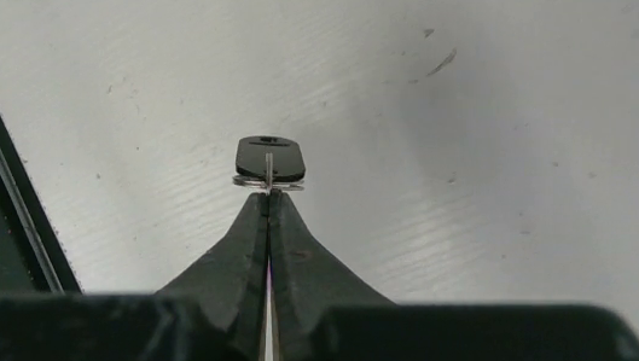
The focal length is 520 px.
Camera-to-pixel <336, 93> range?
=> 260 mm
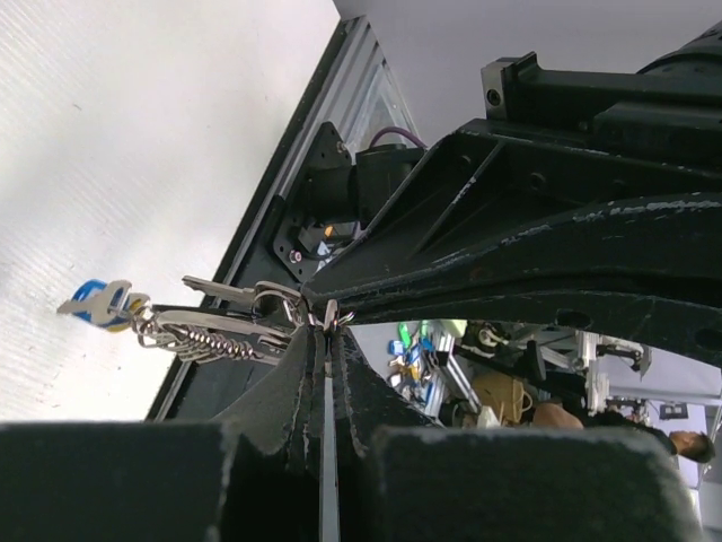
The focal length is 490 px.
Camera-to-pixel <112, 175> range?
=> 341 mm
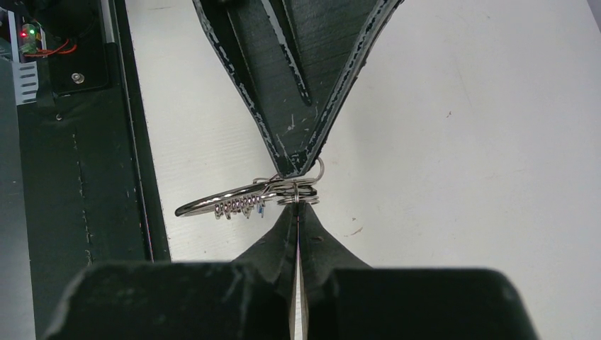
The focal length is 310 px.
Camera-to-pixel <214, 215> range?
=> 382 mm
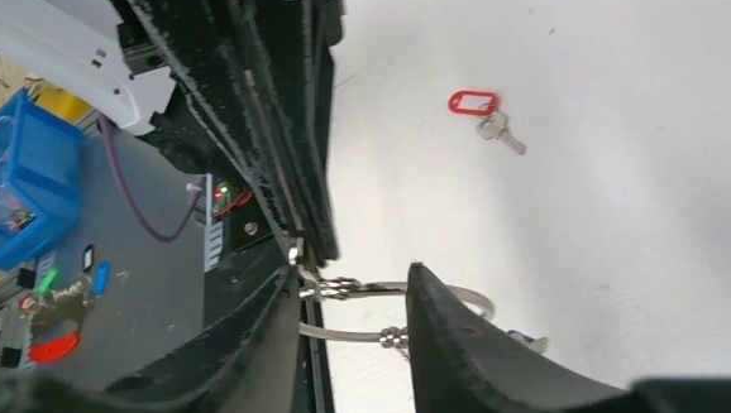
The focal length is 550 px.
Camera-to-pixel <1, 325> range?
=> 824 mm
